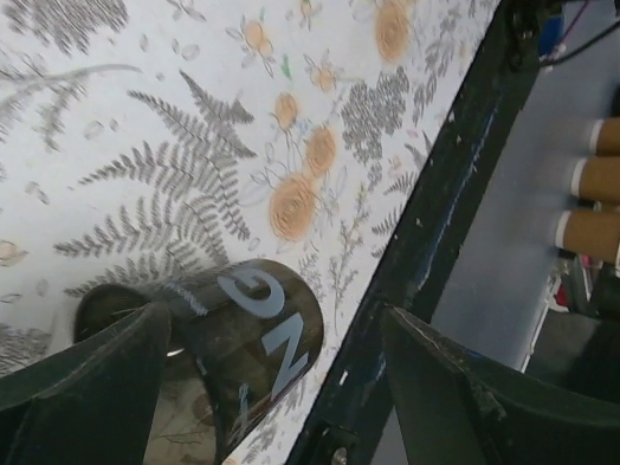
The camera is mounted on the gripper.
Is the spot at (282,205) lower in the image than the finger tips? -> no
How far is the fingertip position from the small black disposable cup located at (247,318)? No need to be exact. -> ~3cm
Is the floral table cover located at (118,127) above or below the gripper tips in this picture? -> above
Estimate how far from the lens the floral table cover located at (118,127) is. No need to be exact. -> ~20cm
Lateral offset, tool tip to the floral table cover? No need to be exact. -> 7cm left
